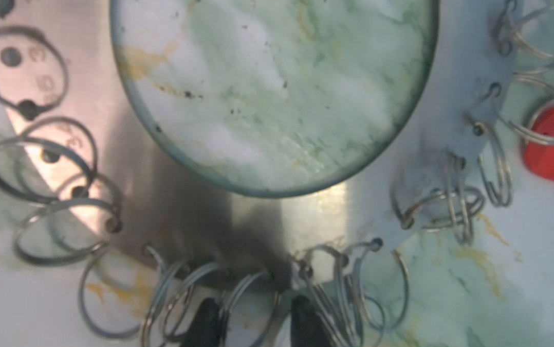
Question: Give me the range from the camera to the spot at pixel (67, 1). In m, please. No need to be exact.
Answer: 0.07

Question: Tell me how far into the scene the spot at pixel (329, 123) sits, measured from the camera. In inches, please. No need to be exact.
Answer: 4

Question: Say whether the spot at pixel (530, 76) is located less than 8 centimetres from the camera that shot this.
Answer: no

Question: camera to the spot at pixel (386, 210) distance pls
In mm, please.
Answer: 110

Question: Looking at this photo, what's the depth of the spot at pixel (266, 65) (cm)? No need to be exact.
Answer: 9

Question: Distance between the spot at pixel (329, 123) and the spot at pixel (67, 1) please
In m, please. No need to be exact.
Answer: 0.07

